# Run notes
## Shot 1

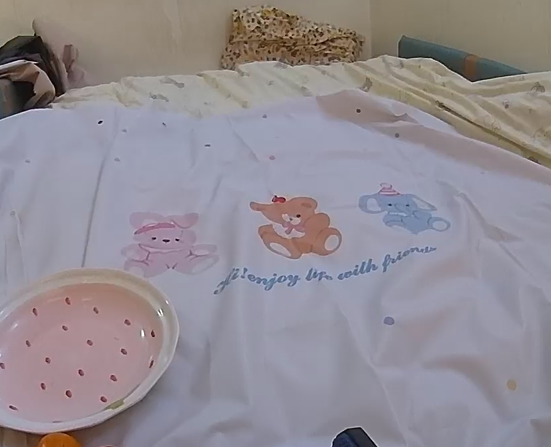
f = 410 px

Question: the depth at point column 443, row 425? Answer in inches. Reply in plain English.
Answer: Estimated at 10.7 inches.

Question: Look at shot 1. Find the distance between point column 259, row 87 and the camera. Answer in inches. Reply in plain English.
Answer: 45.6 inches from the camera.

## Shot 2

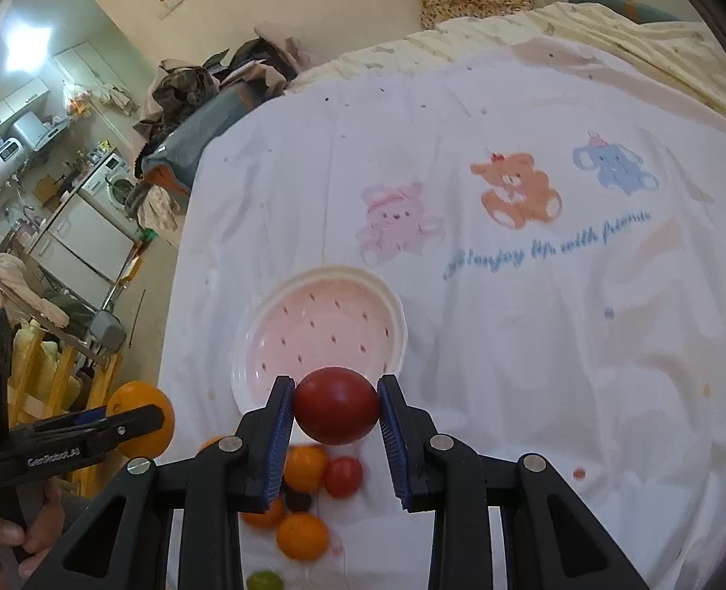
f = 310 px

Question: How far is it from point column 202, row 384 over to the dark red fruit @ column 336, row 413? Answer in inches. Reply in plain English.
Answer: I'd say 11.4 inches.

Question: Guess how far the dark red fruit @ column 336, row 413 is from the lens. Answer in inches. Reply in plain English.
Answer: Approximately 4.0 inches.

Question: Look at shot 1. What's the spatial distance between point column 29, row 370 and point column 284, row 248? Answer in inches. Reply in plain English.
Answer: Around 11.9 inches, point to point.

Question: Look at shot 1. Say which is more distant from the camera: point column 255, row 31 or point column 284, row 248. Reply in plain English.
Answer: Point column 255, row 31 is the more distant one.

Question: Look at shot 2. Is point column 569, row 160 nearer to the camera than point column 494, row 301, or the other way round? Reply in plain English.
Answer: Point column 494, row 301 sits closer.

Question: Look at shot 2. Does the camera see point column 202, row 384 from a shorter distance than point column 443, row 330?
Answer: no

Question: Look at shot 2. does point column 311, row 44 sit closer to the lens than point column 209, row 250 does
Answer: no

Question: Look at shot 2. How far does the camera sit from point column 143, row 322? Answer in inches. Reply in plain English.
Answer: Close to 57.9 inches.

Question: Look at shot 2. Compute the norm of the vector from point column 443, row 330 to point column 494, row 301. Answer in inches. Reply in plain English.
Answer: Straight line: 2.2 inches.

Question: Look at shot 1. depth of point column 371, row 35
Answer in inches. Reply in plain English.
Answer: It's roughly 71.8 inches from the lens.

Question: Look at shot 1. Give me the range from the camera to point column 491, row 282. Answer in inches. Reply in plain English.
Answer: I'd estimate 16.4 inches.

